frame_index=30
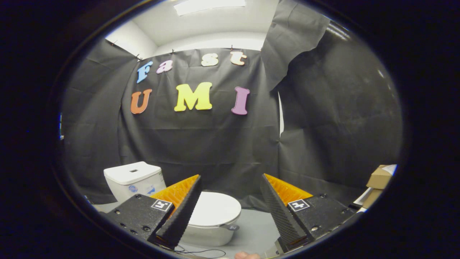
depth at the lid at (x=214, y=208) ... 45.6 centimetres.
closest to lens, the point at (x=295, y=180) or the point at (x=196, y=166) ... The point at (x=295, y=180).
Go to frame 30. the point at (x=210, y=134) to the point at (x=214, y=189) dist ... 65.6 centimetres.
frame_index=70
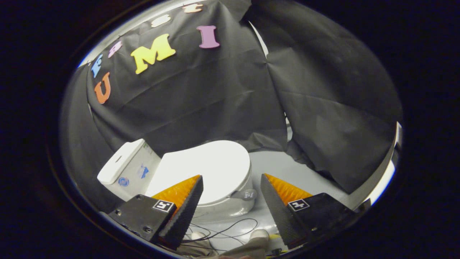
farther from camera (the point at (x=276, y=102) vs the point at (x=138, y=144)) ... The point at (x=276, y=102).
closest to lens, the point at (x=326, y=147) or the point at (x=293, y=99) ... The point at (x=326, y=147).
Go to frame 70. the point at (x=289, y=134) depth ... 89.8 centimetres.
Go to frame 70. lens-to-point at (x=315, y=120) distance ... 46.2 centimetres.
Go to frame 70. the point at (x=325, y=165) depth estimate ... 41.1 centimetres.
